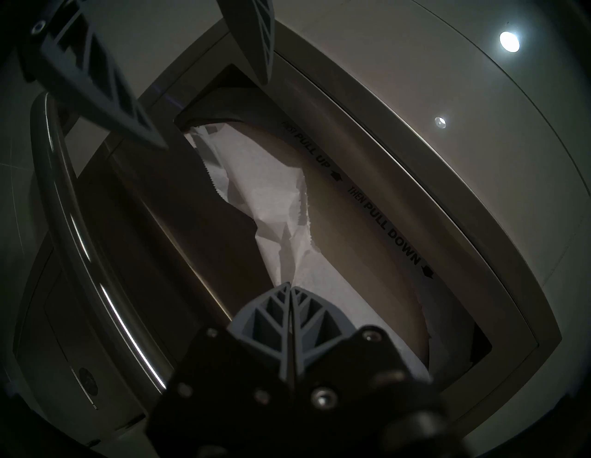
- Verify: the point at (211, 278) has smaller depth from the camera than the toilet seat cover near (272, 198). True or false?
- False
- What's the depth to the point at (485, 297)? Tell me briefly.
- I'd estimate 0.138m.
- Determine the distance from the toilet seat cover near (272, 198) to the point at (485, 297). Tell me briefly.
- I'd say 0.167m.
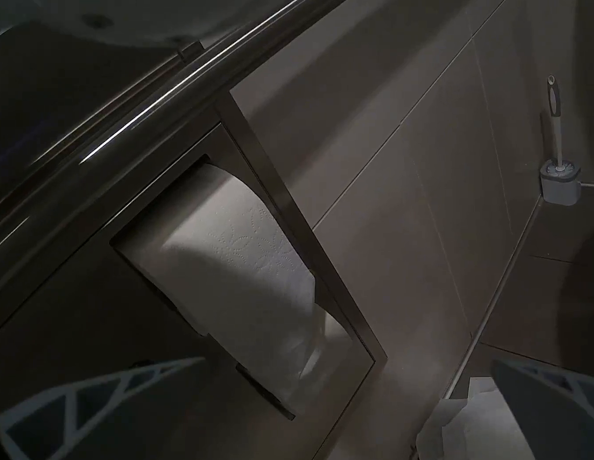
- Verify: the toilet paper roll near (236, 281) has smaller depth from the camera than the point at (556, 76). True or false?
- True
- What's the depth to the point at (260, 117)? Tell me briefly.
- I'd estimate 0.474m.
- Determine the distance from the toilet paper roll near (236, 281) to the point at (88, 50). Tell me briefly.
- I'd say 0.231m.
